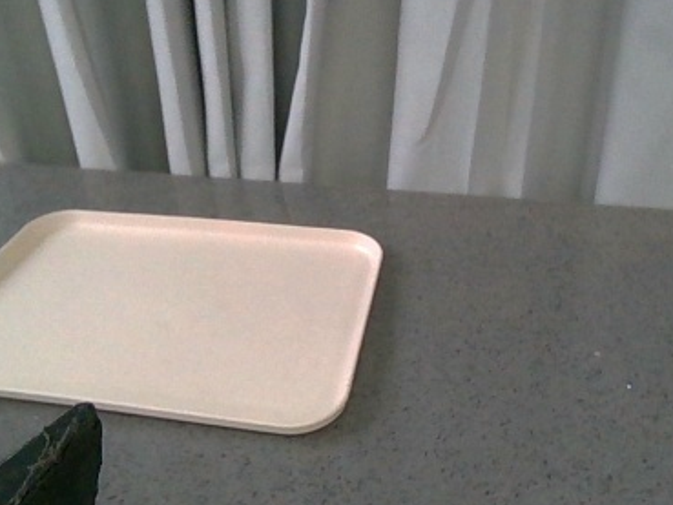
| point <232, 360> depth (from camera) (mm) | 483 |
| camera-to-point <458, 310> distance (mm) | 526 |
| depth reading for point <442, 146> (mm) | 650 |
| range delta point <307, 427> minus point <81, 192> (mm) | -281 |
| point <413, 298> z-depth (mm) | 541 |
